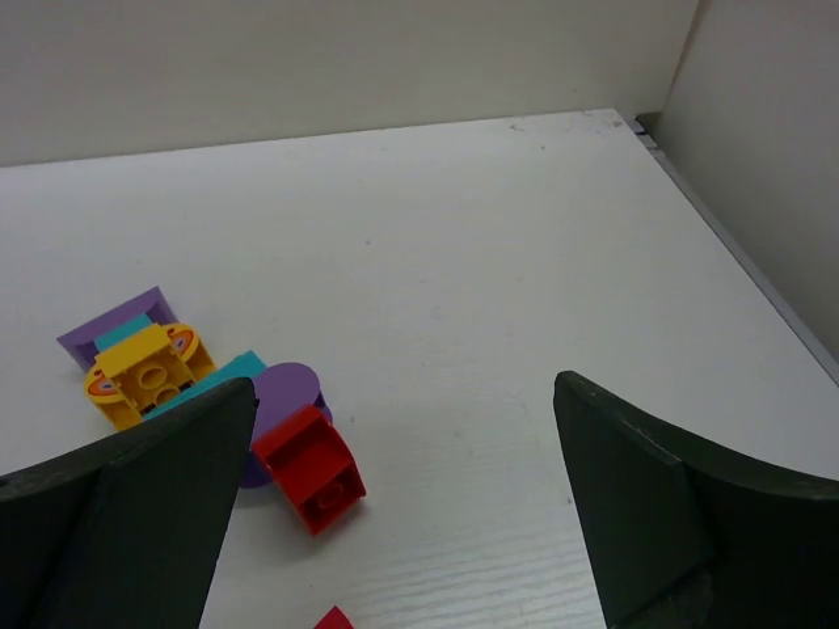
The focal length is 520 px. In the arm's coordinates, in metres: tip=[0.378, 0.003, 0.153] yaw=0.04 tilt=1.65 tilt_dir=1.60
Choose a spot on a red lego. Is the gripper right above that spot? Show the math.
Red lego: pixel (304, 452)
Spot straight below the gripper: (425, 556)
Offset right in the picture ≈ -0.053 m
Offset up in the picture ≈ 0.032 m
Picture right, in the arm's axes = (cos(yaw), sin(yaw)) = (cos(0.04), sin(0.04)) = (0.999, 0.040)
Picture up, in the arm's axes = (-sin(yaw), cos(yaw)) = (-0.040, 0.999)
Move = offset right × picture right + offset up × picture up = -0.053 × (0.999, 0.040) + 0.032 × (-0.040, 0.999) = (-0.054, 0.030) m
New position = tip + move = (0.378, 0.003) + (-0.054, 0.030) = (0.324, 0.033) m
Length of the move = √((-0.054)² + 0.030²) = 0.062 m
Lined up (within 0.02 m)? 0.062 ≥ 0.02, so no
